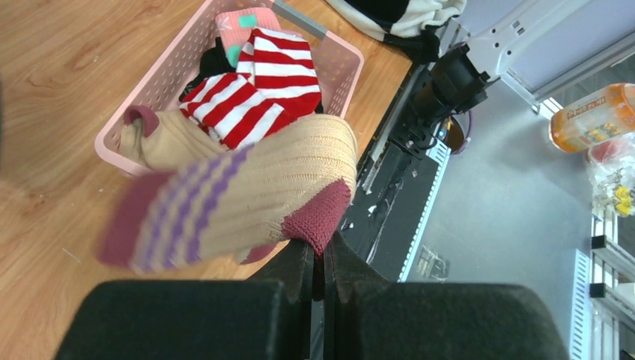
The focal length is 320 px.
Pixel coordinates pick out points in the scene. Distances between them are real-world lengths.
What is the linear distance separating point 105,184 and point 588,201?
0.914 m

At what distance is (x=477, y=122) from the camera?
64.9cm

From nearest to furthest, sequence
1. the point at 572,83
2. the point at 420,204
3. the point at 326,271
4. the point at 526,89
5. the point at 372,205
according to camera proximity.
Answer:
the point at 326,271, the point at 372,205, the point at 420,204, the point at 572,83, the point at 526,89

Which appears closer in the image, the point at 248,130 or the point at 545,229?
the point at 248,130

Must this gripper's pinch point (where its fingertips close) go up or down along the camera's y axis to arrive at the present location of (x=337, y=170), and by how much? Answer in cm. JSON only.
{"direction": "up", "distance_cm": 2.4}

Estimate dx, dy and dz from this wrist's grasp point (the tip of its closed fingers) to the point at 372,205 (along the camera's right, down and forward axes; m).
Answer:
(0.074, 0.015, 0.332)

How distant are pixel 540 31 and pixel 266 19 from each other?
337mm

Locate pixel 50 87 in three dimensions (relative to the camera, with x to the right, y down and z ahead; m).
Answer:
(-0.308, -0.108, 0.361)

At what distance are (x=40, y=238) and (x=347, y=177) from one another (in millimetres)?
341

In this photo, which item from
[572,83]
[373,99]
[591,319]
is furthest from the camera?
[572,83]

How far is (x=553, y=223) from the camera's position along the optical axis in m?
0.641

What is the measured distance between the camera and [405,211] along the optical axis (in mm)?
499

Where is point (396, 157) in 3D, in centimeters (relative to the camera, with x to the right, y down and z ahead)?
(12.0, -4.3, 53.1)

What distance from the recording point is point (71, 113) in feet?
1.182

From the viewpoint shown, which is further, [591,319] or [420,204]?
[591,319]

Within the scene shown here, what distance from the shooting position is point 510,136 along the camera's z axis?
0.679m

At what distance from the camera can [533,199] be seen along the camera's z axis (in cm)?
64.2

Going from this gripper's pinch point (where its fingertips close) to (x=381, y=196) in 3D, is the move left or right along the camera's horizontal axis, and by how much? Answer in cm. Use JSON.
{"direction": "right", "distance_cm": 9.0}

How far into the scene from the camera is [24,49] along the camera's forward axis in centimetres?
36.3

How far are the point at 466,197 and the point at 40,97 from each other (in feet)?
2.015

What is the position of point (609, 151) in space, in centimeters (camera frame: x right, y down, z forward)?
(61.9, -6.9, 69.0)

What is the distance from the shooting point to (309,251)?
3.93 inches

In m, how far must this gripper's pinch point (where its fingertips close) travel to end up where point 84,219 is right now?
0.309

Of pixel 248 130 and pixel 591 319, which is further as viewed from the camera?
pixel 591 319

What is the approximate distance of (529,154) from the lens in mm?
685

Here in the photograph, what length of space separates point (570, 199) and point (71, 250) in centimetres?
87.3

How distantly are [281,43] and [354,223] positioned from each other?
0.254 meters
